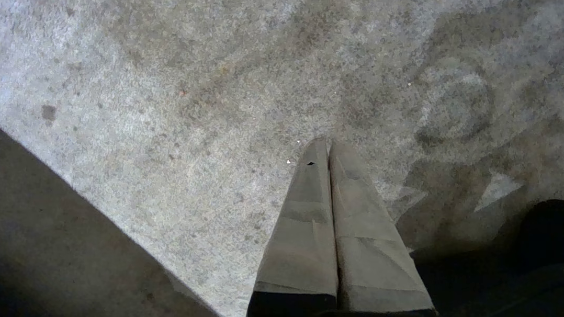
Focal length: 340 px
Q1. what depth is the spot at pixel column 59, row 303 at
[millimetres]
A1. 594mm

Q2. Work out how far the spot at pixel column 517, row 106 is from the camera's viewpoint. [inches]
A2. 15.8in

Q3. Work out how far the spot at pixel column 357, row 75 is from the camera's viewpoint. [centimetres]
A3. 40.4cm

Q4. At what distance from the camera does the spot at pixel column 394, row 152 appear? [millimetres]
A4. 437mm

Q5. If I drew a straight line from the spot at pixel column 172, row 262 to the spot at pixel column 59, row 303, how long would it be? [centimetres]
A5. 23.9cm

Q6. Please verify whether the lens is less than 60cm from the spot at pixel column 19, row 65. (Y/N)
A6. Y

